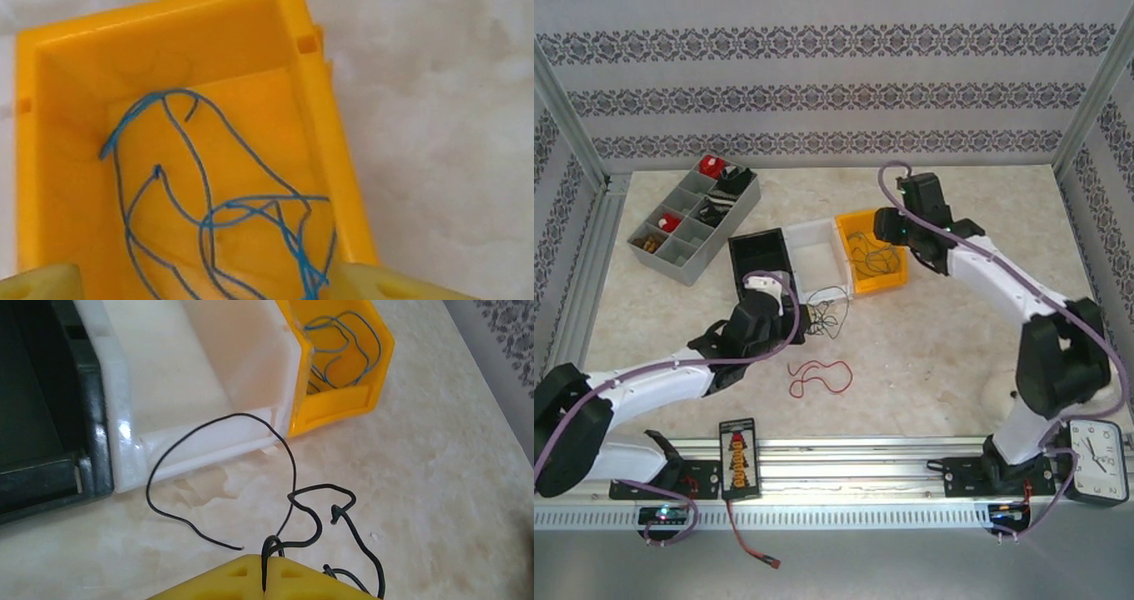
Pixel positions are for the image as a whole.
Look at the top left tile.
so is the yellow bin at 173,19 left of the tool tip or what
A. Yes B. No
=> A
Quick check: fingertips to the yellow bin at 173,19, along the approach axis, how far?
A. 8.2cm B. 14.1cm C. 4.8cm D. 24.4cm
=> B
